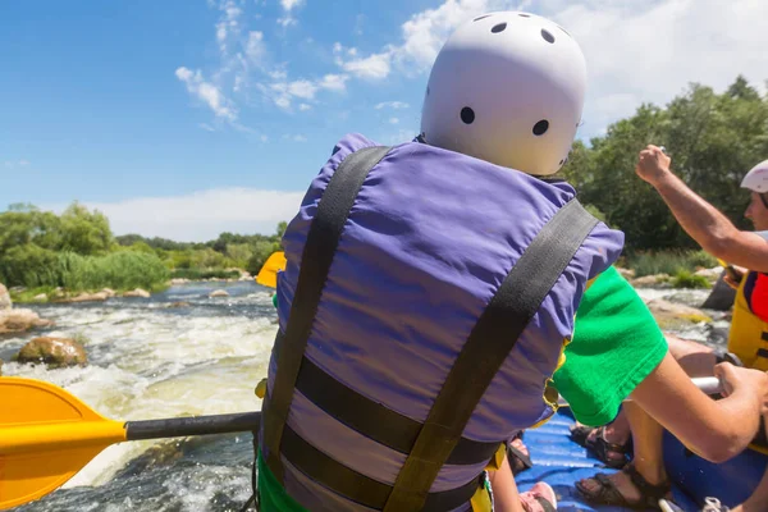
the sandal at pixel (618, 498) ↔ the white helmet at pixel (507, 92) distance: 113.9 centimeters
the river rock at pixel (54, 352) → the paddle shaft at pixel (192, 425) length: 442.5 centimeters
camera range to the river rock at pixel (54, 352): 461.6 centimeters
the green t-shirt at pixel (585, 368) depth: 62.5 centimeters
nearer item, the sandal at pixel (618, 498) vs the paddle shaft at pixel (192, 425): the paddle shaft
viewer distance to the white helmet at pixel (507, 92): 69.3 centimeters
